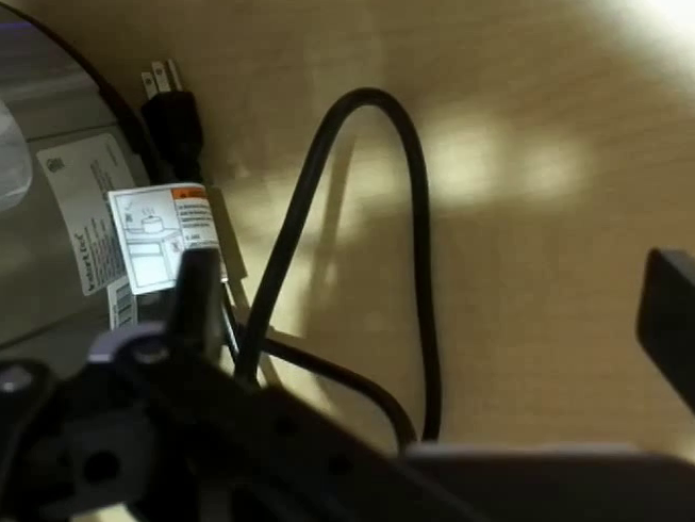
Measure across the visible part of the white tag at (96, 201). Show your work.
Actual size: about 5.8 cm
Edge pixels: (76, 142), (121, 275)
Size in the image = sqrt((121 - 76)^2 + (275 - 142)^2) = 140 px
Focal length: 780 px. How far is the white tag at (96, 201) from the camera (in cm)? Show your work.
Distance = focal length * actual size / size in the image = 780 * 5.8 / 140 = 32.3 cm
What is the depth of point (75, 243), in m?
0.302
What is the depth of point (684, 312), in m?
0.144
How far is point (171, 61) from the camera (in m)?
0.392
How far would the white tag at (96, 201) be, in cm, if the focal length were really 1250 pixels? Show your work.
Distance = focal length * actual size / size in the image = 1250 * 5.8 / 140 = 51.8 cm
